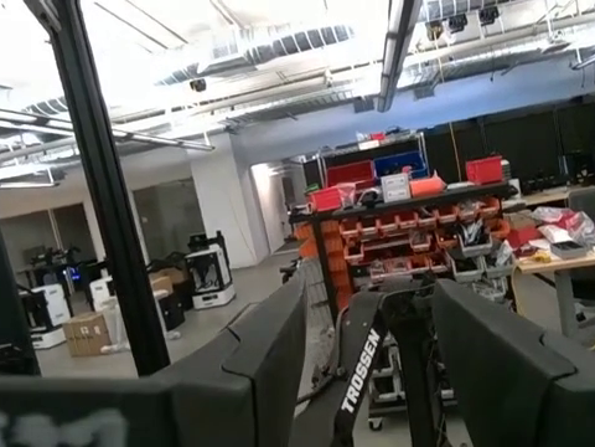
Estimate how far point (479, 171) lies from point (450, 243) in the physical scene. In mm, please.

It's about 392 millimeters.

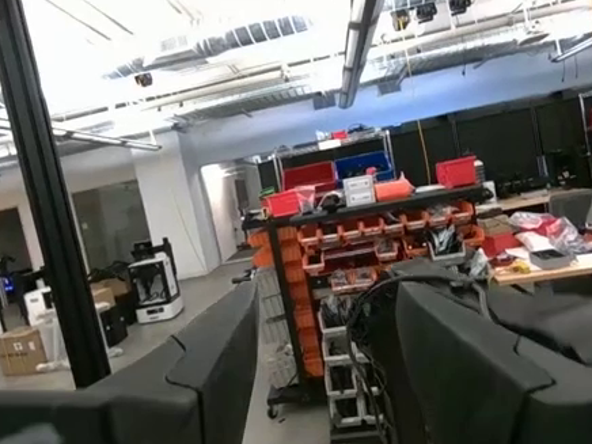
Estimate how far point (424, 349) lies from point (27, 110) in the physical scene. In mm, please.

It's about 555 millimeters.

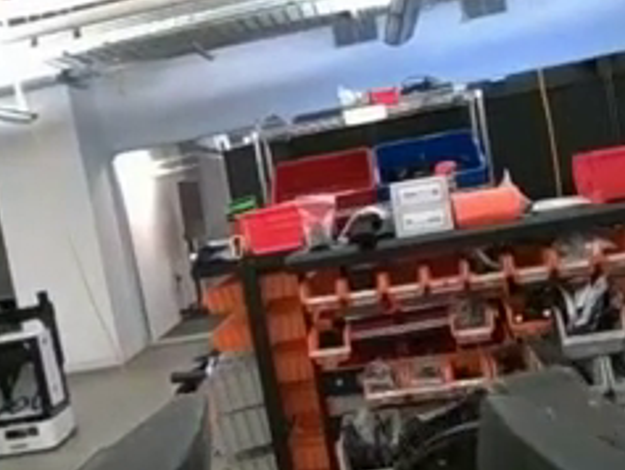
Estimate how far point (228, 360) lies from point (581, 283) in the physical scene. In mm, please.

It's about 1130 millimeters.

